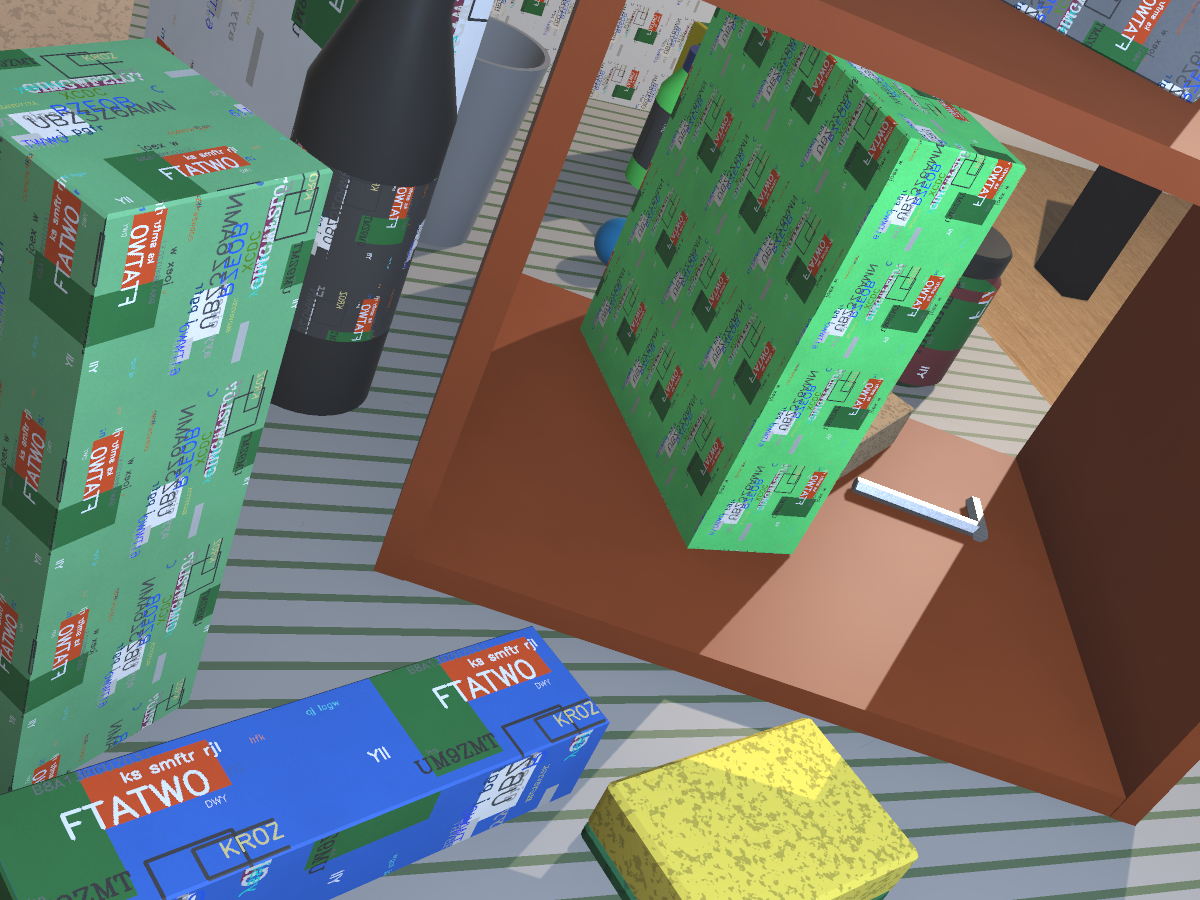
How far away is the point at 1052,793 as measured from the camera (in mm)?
541

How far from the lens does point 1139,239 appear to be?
390.9cm

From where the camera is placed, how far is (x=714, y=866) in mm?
411

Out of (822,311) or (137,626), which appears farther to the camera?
(822,311)

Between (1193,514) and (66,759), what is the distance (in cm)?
45.6

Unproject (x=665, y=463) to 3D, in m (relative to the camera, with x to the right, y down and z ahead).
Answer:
(0.030, 0.006, 0.586)

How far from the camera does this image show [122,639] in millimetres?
365

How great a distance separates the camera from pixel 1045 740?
1.804 feet

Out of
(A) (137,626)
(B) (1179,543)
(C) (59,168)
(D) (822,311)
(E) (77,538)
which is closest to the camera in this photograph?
(C) (59,168)

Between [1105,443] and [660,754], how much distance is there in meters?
0.31

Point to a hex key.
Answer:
(926, 509)

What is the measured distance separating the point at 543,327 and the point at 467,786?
320mm

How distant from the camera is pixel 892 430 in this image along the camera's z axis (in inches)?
26.79

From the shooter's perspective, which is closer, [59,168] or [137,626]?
[59,168]

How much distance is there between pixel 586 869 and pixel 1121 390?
391 mm

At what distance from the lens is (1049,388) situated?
2.80m

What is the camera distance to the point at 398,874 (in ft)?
1.32

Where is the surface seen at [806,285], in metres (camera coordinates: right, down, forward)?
(0.080, -0.063, 0.500)
